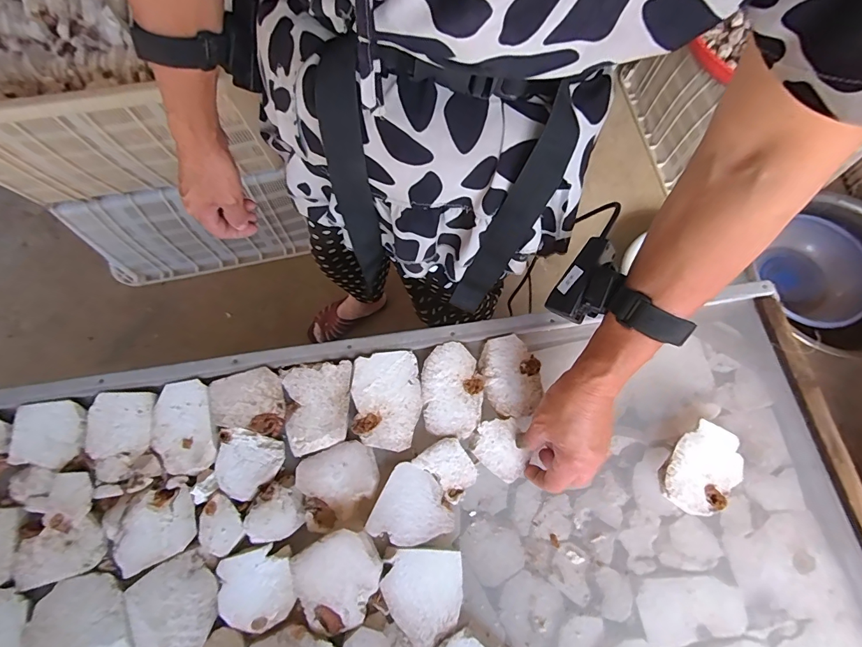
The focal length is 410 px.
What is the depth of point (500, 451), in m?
0.412
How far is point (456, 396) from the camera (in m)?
0.430
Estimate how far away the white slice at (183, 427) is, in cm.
41.2
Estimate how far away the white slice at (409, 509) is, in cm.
39.0
